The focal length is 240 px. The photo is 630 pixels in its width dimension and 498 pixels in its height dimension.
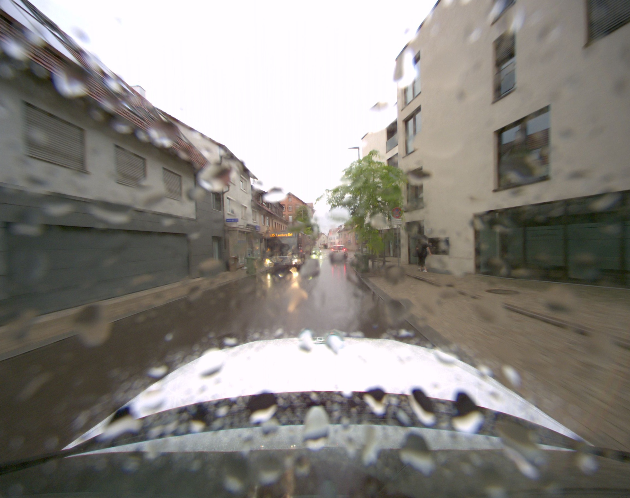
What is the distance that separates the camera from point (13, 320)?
5139 mm

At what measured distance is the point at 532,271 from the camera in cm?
982

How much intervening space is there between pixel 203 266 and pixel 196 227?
2243mm

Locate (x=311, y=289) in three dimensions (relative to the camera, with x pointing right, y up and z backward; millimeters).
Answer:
(-306, -1528, -8843)

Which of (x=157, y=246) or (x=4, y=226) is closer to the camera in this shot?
(x=4, y=226)

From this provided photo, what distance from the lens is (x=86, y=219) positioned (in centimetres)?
679

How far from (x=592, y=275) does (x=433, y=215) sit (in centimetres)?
640

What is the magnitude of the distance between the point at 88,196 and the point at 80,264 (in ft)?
6.46

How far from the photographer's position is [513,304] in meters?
5.21

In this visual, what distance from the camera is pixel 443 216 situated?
40.3ft

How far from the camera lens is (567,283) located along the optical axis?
7267mm

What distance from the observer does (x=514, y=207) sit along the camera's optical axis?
8.93 meters

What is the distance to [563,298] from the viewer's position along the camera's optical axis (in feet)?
17.9

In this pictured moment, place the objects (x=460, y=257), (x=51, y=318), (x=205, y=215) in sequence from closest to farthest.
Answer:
(x=51, y=318) → (x=460, y=257) → (x=205, y=215)

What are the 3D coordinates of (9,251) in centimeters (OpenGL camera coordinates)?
(-672, -8, -511)

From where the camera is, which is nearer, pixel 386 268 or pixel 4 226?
pixel 4 226

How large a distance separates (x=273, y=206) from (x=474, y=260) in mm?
32288

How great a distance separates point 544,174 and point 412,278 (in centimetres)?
584

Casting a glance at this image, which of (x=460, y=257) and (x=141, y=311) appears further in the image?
(x=460, y=257)

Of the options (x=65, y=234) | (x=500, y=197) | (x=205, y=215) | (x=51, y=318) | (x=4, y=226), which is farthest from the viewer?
(x=205, y=215)

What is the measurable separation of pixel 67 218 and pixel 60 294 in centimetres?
198

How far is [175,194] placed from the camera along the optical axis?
11306mm

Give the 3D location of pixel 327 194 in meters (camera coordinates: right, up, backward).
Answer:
(0.46, 2.88, -12.86)
